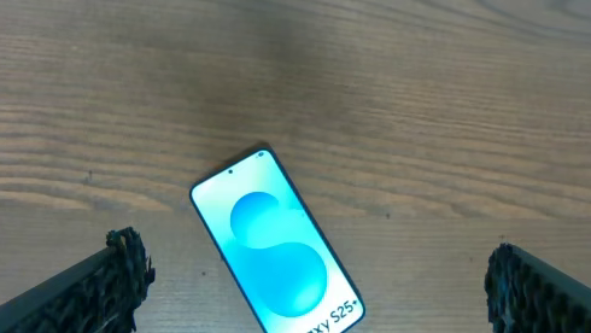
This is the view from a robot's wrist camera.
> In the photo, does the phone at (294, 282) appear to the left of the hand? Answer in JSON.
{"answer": true}
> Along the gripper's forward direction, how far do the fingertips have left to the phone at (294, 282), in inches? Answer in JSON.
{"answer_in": 5.9}
